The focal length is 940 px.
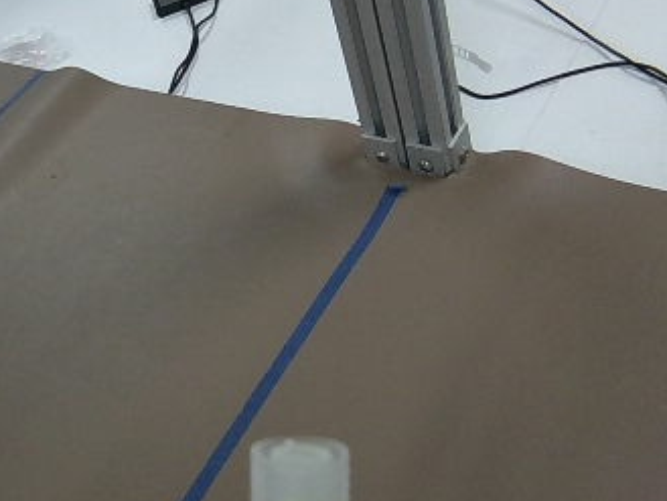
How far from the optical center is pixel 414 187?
2.075 feet

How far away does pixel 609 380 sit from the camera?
1.673 feet

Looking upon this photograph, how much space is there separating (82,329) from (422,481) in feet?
0.826

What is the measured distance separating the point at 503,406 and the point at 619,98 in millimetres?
391

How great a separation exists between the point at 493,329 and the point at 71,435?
0.839 feet

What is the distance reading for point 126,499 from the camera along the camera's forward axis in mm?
519

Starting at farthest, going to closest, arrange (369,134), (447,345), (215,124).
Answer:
(215,124), (369,134), (447,345)

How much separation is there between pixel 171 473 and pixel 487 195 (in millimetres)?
264

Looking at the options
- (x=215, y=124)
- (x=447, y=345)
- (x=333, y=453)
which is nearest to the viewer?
(x=333, y=453)

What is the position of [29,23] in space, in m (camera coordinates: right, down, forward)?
(-0.385, -0.288, 1.139)

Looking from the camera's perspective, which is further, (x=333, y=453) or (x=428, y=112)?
(x=428, y=112)

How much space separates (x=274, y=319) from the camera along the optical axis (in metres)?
0.584

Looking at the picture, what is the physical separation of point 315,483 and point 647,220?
0.458 m

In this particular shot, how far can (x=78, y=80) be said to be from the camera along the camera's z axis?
0.817 meters

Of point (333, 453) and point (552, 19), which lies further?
point (552, 19)

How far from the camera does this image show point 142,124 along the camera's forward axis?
0.753m

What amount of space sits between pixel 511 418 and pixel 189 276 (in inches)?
9.15

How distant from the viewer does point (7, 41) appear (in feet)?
3.677

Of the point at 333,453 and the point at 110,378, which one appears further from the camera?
the point at 110,378

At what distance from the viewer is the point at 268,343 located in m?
0.572

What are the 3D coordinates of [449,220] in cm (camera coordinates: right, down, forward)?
(7.3, -2.0, 60.9)

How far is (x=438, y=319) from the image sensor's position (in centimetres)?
55.8

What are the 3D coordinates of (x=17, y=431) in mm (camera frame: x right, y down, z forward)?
(-195, 112, 567)
